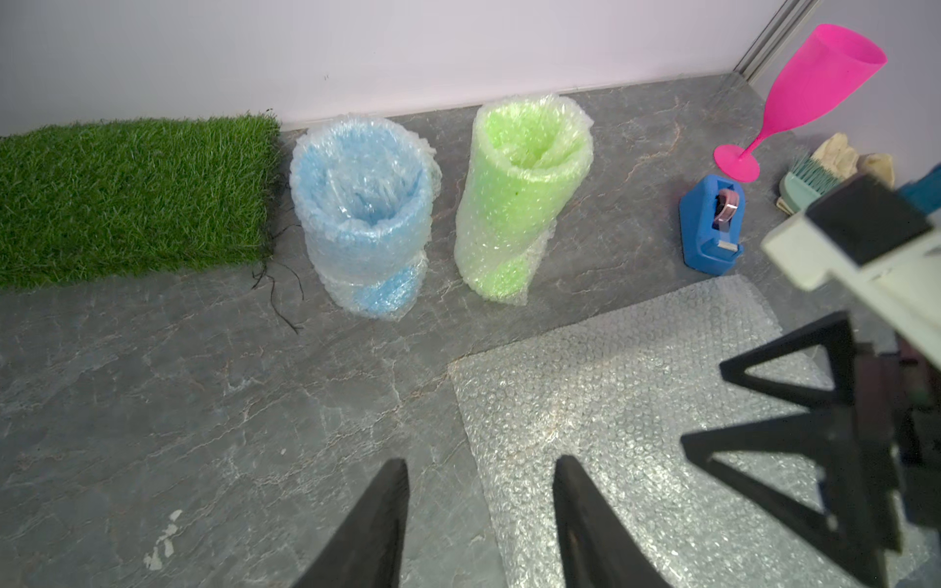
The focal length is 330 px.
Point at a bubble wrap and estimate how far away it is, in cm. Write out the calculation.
Position in the image: (531, 139)
Endpoints: (503, 301), (541, 97)
Size in pixels = sqrt((541 - 503)^2 + (301 - 97)^2) = 208 px
True size ≈ 19.1 cm
Distance = focal length * true size / size in pixels = 330 * 19.1 / 208 = 30.3 cm
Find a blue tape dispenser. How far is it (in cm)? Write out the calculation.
Position in the image: (713, 203)
Endpoints: (708, 273), (714, 175)
Size in pixels = sqrt((714 - 708)^2 + (273 - 175)^2) = 98 px
True size ≈ 12.2 cm
Distance = focal length * true size / size in pixels = 330 * 12.2 / 98 = 41.1 cm
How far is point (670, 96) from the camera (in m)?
0.586
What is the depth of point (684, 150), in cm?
52.8
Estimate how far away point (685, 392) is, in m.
0.360
